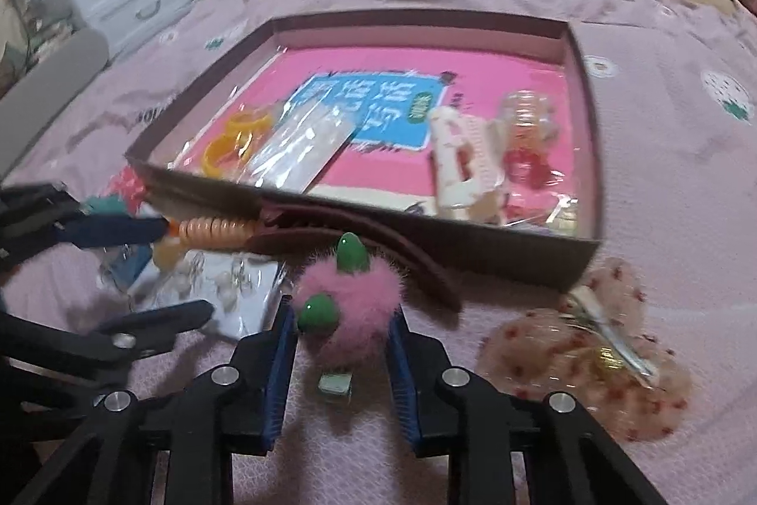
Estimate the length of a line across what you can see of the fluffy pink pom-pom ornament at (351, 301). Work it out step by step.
Actual span ≈ 3.4 cm
Endpoints: (311, 337), (392, 266)
Apparent span = √((392 − 311)² + (337 − 266)²) = 108 px
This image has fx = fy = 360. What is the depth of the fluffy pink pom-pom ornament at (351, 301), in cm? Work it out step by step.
Depth = focal length × actual span ÷ apparent span = 360 × 3.4 ÷ 108 = 11.3 cm
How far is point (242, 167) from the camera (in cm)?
23.3
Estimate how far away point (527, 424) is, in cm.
6.2
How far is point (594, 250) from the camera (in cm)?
11.4
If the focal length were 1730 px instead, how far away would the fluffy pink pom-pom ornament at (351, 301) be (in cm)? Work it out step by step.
Depth = focal length × actual span ÷ apparent span = 1730 × 3.4 ÷ 108 = 54.5 cm
